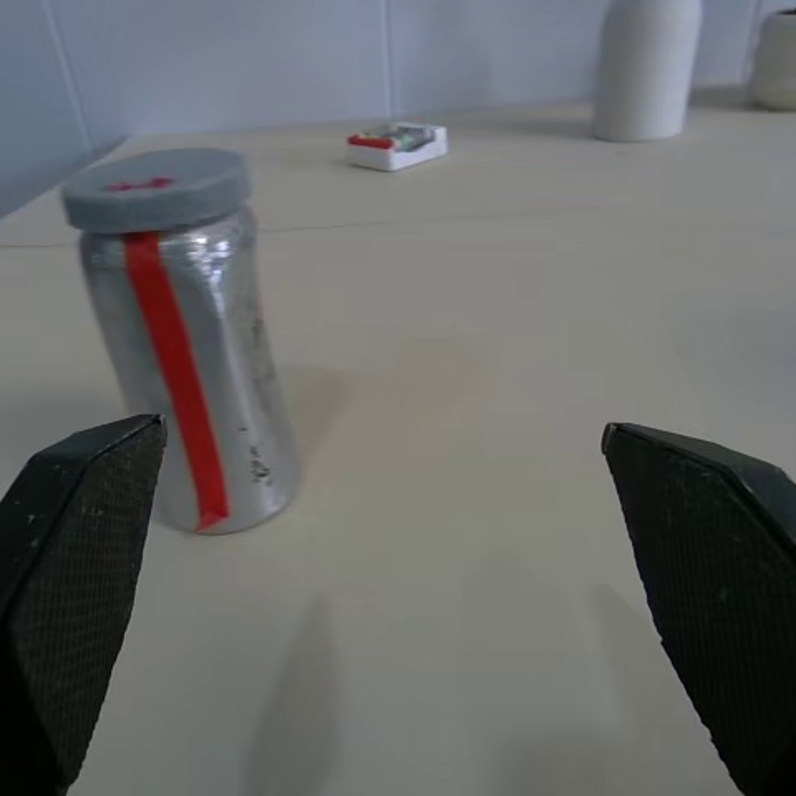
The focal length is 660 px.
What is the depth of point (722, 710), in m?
0.071
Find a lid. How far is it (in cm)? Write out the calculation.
Pixel: (165, 189)
Opposite edges: (63, 203), (247, 177)
Size in the image = √((247 - 63)² + (203 - 177)²) = 186 px
Physical size ≈ 4.8 cm
Distance from the camera = focal length · physical size / size in the image = 660 · 4.8 / 186 = 17.0 cm
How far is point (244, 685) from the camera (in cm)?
15.8
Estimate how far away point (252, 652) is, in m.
0.167
